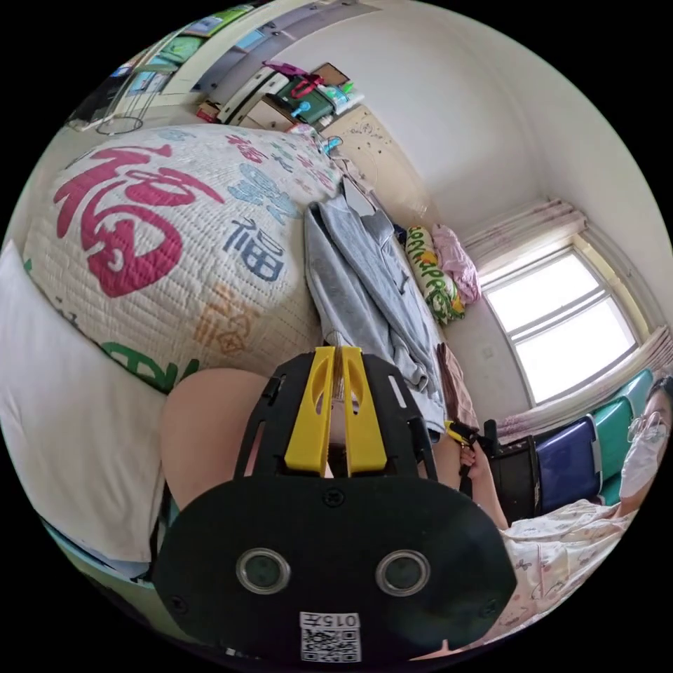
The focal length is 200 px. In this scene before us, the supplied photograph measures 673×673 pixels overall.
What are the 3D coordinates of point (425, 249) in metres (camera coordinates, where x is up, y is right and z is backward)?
(0.967, 0.898, -1.775)

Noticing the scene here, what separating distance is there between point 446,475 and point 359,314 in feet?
1.915

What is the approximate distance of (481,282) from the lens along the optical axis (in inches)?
76.73

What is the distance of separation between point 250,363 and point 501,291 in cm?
277.0

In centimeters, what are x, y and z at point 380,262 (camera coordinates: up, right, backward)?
(25.8, 13.4, -58.9)

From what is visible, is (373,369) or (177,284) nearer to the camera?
(373,369)

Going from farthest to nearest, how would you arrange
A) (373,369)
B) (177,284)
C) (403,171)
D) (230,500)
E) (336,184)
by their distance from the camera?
(403,171) > (336,184) > (177,284) > (373,369) > (230,500)

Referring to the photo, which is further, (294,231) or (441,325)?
(441,325)

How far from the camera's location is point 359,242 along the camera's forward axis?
53.3 centimetres

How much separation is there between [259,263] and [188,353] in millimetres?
137

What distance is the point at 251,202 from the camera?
0.253 metres

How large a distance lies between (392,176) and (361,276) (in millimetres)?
2313

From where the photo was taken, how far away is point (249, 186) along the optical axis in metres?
0.264

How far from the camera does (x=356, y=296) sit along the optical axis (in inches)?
13.61

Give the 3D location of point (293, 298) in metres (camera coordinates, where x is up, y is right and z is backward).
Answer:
(0.058, -0.057, -0.245)

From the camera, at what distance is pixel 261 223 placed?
0.253 meters

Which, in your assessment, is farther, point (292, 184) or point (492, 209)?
point (492, 209)

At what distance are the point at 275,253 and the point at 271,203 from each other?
0.155 metres

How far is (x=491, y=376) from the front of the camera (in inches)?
56.79

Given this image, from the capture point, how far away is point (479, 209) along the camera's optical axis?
1.882 meters

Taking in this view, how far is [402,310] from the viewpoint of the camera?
1.875ft

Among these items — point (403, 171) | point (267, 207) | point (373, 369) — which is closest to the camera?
point (373, 369)

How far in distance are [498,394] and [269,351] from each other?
1861mm
